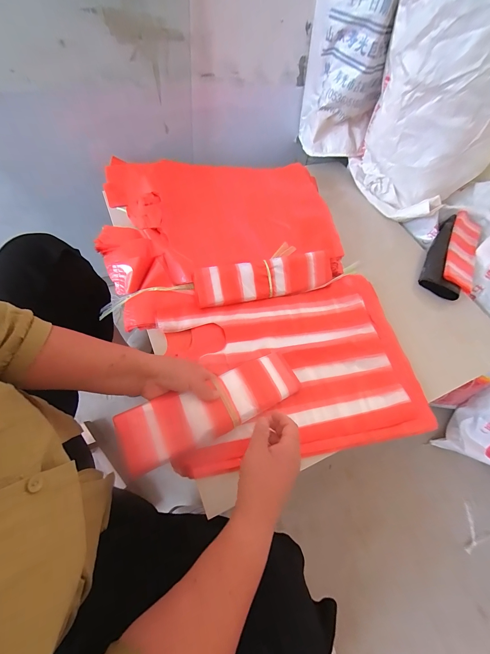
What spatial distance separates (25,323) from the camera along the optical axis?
1.040ft

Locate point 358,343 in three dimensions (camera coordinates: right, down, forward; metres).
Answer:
(0.233, 0.036, 0.566)

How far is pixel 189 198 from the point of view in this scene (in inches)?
25.20

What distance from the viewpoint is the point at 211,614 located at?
261mm

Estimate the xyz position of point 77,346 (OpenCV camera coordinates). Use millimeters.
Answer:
(-223, 28, 349)

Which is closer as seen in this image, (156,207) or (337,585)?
(156,207)

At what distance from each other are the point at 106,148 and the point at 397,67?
29.07 inches

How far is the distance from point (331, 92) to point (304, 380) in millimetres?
717

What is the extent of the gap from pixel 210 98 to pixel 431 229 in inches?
27.01

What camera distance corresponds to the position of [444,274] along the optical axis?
2.216ft

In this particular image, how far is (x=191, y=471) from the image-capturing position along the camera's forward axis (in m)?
0.412

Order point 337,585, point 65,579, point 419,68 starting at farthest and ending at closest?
point 337,585, point 419,68, point 65,579

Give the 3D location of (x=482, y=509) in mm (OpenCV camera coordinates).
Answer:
(724, 560, 830)

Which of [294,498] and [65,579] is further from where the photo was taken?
[294,498]

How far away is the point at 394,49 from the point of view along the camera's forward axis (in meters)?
0.613

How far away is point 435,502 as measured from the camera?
81.7cm

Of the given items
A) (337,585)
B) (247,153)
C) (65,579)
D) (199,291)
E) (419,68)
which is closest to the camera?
(65,579)

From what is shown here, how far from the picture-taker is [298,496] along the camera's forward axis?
78.3cm

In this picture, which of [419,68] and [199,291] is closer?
[199,291]

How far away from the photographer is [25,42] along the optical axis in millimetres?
529

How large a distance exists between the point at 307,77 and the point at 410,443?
1111 mm

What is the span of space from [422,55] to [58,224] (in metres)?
0.980

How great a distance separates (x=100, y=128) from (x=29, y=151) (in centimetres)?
18.4
